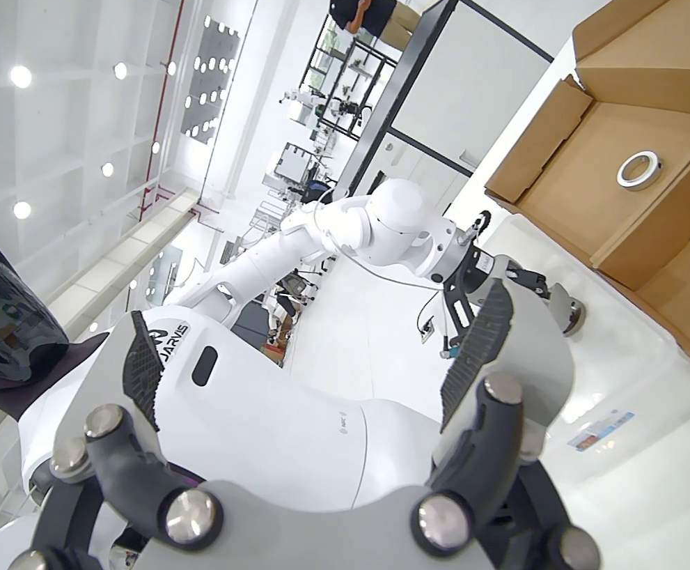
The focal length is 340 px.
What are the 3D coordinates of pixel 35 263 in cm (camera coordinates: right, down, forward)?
(-473.6, -32.4, 464.6)

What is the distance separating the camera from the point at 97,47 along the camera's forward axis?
4399 mm

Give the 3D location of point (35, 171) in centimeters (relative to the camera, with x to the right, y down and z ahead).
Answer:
(-424.9, -156.2, 416.2)

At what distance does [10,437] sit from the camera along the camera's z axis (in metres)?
4.071

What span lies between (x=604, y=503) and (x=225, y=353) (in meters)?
0.479

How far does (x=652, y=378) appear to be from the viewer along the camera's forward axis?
33.1cm

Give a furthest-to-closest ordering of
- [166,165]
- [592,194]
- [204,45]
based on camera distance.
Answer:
[166,165], [204,45], [592,194]

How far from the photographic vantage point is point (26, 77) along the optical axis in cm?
359.3

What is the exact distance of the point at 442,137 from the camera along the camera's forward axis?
1022mm

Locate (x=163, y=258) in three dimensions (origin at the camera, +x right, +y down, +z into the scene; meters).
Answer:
(-3.639, -0.515, 6.360)

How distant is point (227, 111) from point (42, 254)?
3985mm

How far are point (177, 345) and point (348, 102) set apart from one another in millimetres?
3626

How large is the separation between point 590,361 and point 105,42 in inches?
261.87

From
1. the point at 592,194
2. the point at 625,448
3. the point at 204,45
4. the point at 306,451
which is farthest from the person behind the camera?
the point at 204,45

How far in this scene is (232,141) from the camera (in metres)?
6.383

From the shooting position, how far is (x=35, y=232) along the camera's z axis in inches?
177.57

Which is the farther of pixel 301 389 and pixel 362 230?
pixel 301 389

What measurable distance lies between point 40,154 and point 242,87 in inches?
137.94

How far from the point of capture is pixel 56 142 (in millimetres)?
4337

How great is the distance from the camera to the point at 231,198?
22.018ft

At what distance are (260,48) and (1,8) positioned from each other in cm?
383.2

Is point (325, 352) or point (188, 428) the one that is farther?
point (325, 352)

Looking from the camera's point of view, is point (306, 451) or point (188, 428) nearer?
point (188, 428)
